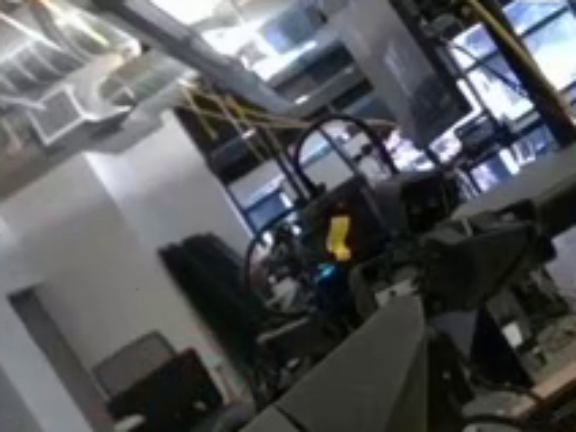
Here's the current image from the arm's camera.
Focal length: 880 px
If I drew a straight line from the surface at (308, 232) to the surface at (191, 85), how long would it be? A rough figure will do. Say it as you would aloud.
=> Four hundred sixty centimetres.
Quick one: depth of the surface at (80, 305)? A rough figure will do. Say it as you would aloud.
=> Five hundred seven centimetres.
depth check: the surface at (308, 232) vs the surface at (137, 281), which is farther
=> The surface at (137, 281).
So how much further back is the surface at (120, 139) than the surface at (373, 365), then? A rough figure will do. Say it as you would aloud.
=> Five hundred seventeen centimetres.
